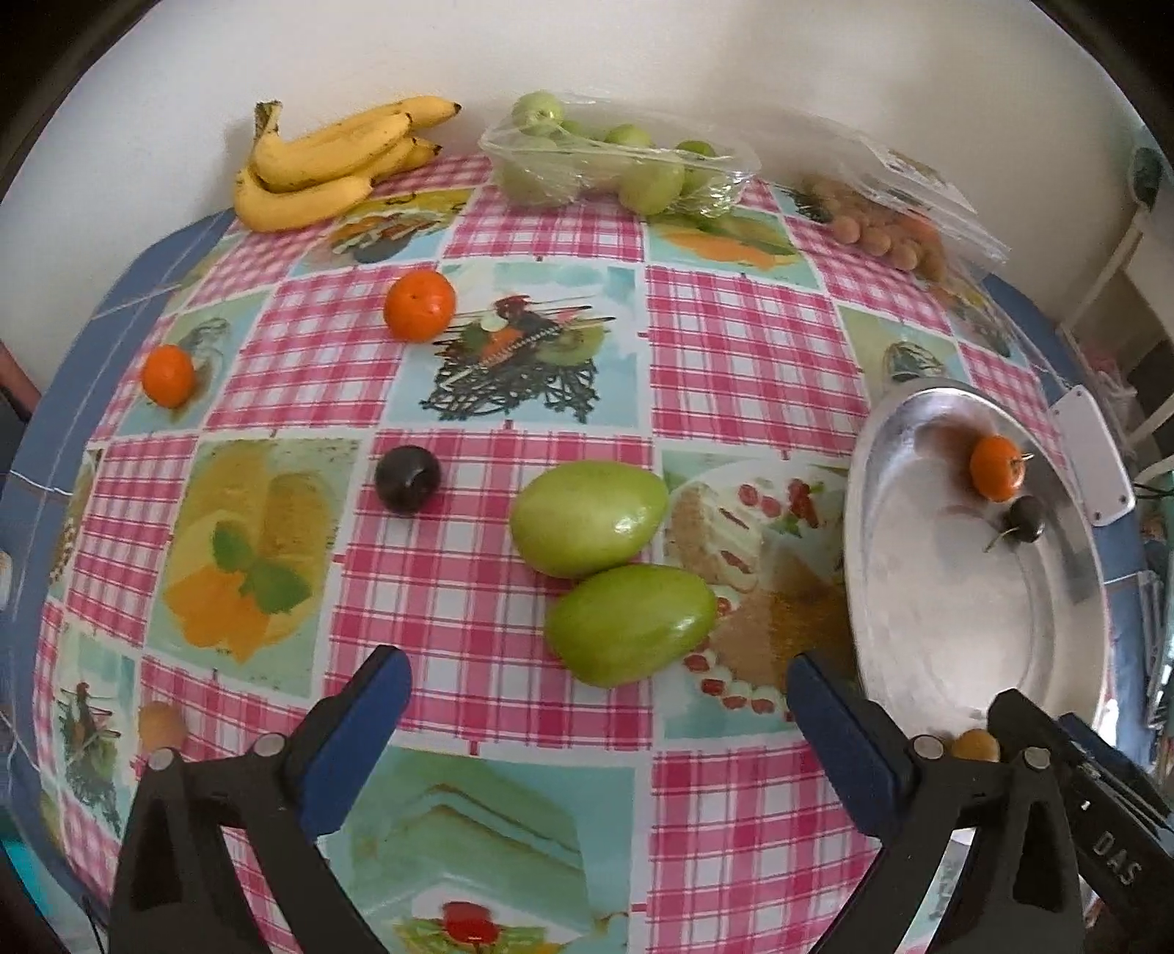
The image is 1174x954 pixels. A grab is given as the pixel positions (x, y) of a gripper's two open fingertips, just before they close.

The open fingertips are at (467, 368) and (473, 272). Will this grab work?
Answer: No

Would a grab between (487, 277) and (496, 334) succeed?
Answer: No

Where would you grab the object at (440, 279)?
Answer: [[371, 341], [478, 302]]

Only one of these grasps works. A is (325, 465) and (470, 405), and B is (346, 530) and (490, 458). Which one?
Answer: B

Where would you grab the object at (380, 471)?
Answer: [[365, 522], [463, 452]]

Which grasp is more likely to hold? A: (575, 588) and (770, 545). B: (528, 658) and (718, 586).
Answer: B

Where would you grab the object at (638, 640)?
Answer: [[511, 618], [720, 567]]

